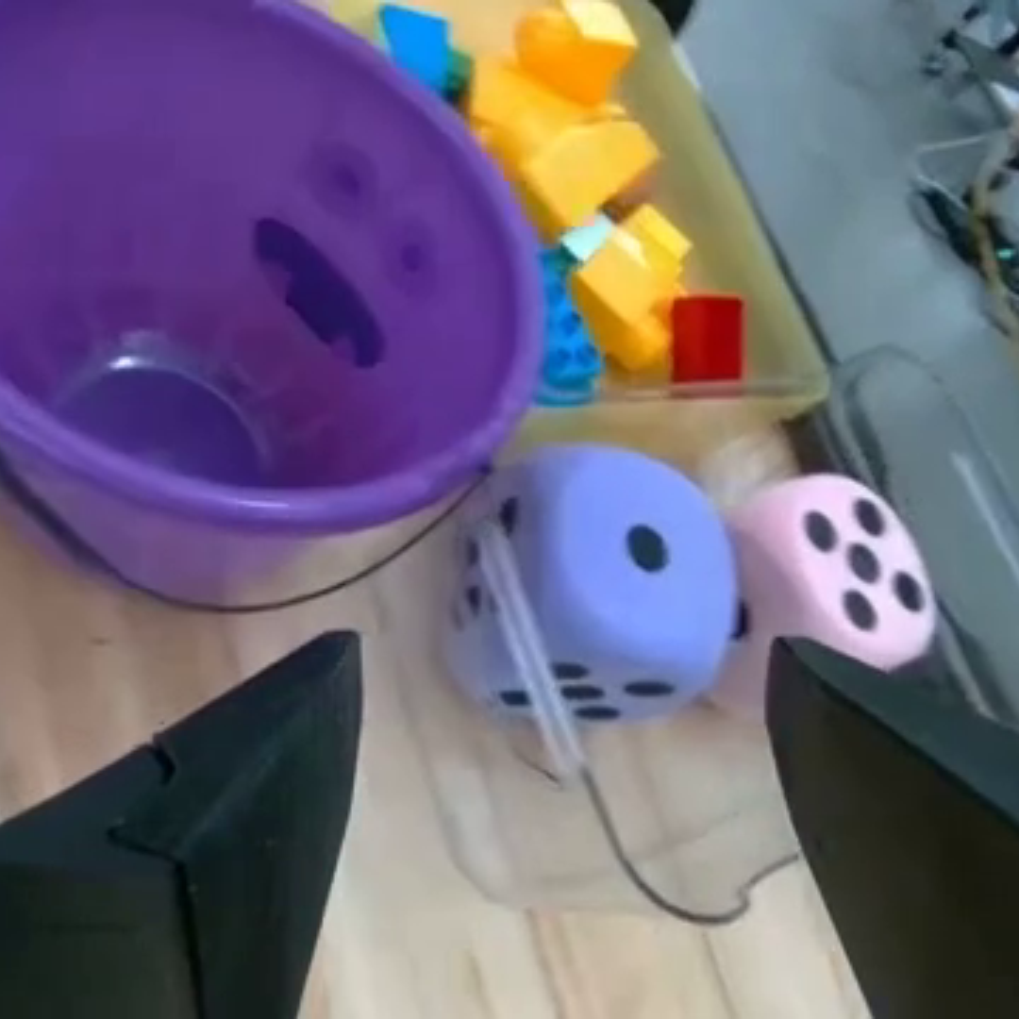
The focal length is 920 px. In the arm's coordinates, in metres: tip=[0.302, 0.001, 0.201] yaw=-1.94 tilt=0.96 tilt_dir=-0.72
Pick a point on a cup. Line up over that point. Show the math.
Cup: pixel (202, 284)
Where the gripper would land: (198, 891)
Offset right in the image ≈ -0.037 m
Offset up in the image ≈ 0.197 m
Image right, in the arm's axes = (cos(yaw), sin(yaw)) = (cos(-1.94), sin(-1.94)) = (-0.361, -0.933)
Image up, in the arm's axes = (-sin(yaw), cos(yaw)) = (0.933, -0.361)
Move = offset right · image right + offset up · image up = -0.037 · (-0.361, -0.933) + 0.197 · (0.933, -0.361) = (0.197, -0.037) m
New position = tip + move = (0.302, 0.001) + (0.197, -0.037) = (0.499, -0.036) m
Length of the move = √(0.197² + (-0.037)²) = 0.200 m
Lined up before moving (within 0.02 m)? 0.200 ≥ 0.02, so no
